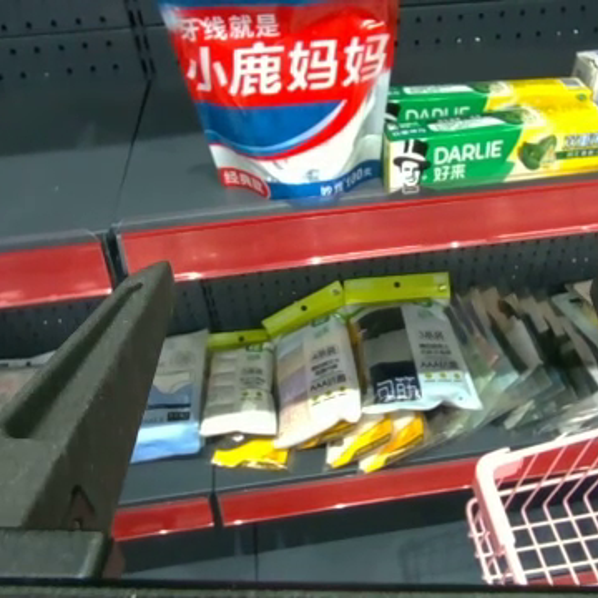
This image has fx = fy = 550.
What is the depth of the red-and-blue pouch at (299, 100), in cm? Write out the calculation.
Physical size ~ 13.1 cm
Endpoints: (193, 100), (384, 100)
Size in the image = 384 - 193 = 191 px
Distance from the camera = focal length * physical size / size in the image = 550 * 13.1 / 191 = 37.7 cm
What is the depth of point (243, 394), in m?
0.754
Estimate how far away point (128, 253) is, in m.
0.394
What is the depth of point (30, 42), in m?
0.579
